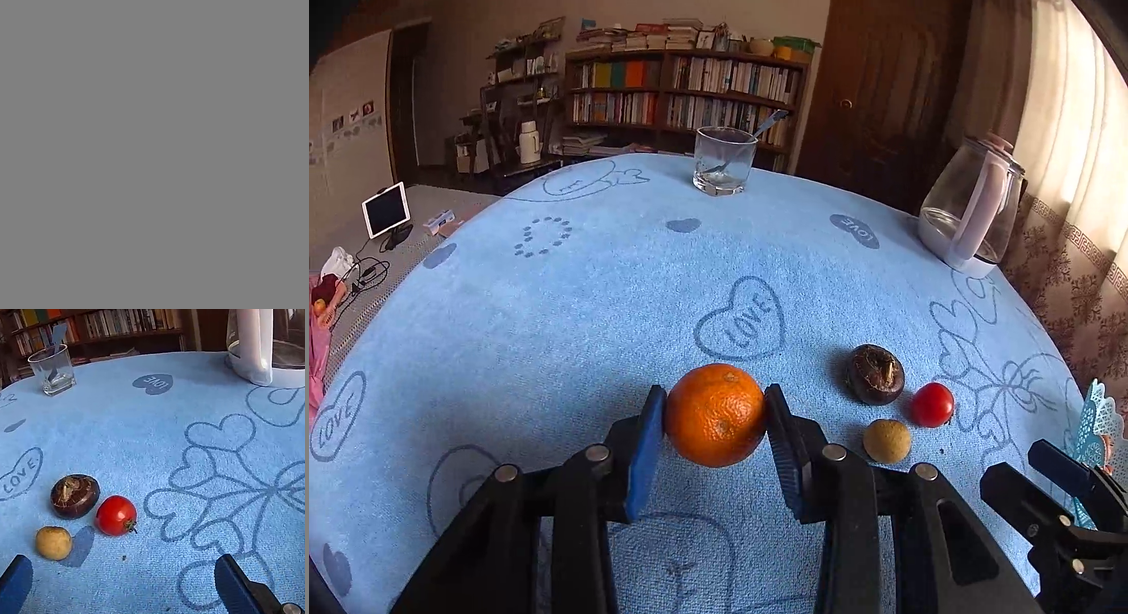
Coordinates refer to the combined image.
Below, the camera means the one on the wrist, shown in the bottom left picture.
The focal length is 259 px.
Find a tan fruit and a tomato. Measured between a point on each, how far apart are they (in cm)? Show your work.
Tan fruit: pixel (54, 542), depth ≈ 17.2 cm
Tomato: pixel (116, 515), depth ≈ 17.6 cm
Offset across the image ≈ 4.7 cm
Depth offset = 17.6 − 17.2 = 0.4 cm
Straight-line distance = √(offset across the image² + depth offset²) = √(4.7² + 0.4²) = 4.7 cm
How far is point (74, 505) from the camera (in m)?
0.197
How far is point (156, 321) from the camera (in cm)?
153.6
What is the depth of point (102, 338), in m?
1.743
